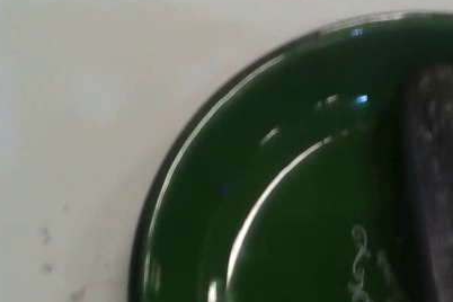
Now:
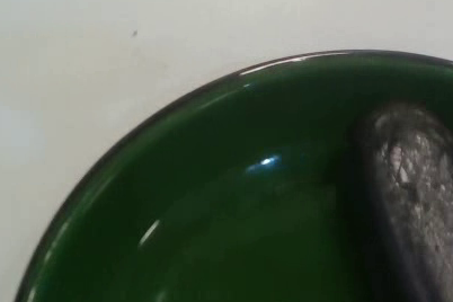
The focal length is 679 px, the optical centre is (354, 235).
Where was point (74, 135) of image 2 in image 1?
[197, 69]
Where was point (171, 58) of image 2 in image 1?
[281, 11]
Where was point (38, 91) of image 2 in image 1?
[171, 31]
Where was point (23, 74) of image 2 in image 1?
[159, 16]
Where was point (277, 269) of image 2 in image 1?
[355, 193]
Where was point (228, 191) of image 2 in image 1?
[320, 123]
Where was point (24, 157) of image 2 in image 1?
[156, 83]
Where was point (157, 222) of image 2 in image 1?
[261, 142]
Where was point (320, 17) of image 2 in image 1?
out of view
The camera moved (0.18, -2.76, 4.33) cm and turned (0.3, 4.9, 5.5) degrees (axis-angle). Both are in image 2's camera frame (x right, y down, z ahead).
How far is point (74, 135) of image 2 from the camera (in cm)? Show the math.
Same point in image 1: (197, 69)
Lens distortion: small
Without the rotation = (197, 69) rotated by (-0.3, -4.9, -5.5) degrees = (119, 88)
Disparity in y = 88 - 135 = -47 px
Pixels from centre = 88 - 235 = -147 px
Depth = (focal length · move down - pixels from centre · move ahead) / disparity = (679 · (-2.76) - (-147) · 4.33) / (-47) = (-1874.04 - (-636.51)) / (-47) = -1237.53 / (-47) = 26.3 cm
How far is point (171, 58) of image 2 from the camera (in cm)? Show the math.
Same point in image 1: (281, 11)
Lens distortion: small
Without the rotation = (281, 11) rotated by (-0.3, -4.9, -5.5) degrees = (200, 23)
Disparity in y = 23 - 58 = -35 px
Pixels from centre = 23 - 235 = -212 px
Depth = (focal length · move down - pixels from centre · move ahead) / disparity = (679 · (-2.76) - (-212) · 4.33) / (-35) = (-1874.04 - (-917.96)) / (-35) = -956.08 / (-35) = 27.3 cm
